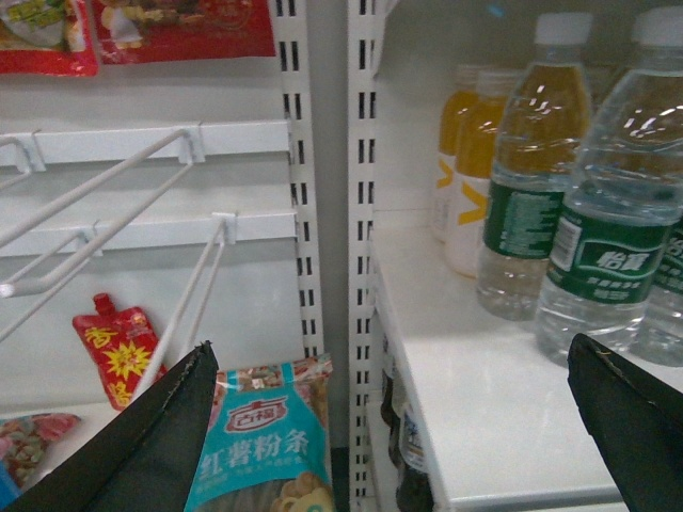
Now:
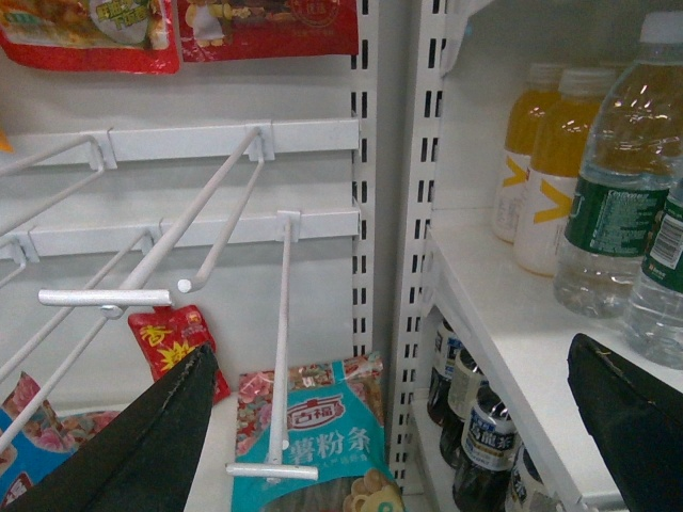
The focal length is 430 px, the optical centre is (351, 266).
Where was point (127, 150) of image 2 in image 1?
[54, 153]
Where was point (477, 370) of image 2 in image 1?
hidden
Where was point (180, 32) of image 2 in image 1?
[98, 34]
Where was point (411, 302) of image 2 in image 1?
[359, 304]
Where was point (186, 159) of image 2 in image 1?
[118, 161]
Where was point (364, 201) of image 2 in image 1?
[304, 202]
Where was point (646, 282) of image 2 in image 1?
[548, 284]
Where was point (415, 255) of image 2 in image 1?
[360, 257]
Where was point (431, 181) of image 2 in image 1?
[371, 183]
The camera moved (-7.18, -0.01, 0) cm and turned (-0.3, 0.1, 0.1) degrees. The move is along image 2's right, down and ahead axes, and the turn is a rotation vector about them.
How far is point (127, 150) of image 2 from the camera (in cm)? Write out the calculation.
Same point in image 1: (54, 153)
Lens distortion: small
Without the rotation = (54, 153) rotated by (0.3, -0.1, -0.1) degrees = (52, 151)
Shift in x = 52 - 127 = -75 px
Pixels from centre = 52 - 351 = -299 px
Depth = (focal length · move right - pixels from centre · move ahead) / shift = (430 · (-7.18) - (-299) · 0) / (-75) = (-3087.4 - 0) / (-75) = -3087.4 / (-75) = 41.2 cm
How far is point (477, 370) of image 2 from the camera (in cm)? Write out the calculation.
Same point in image 1: hidden, so can't triangulate
Depth ≈ 48.8 cm
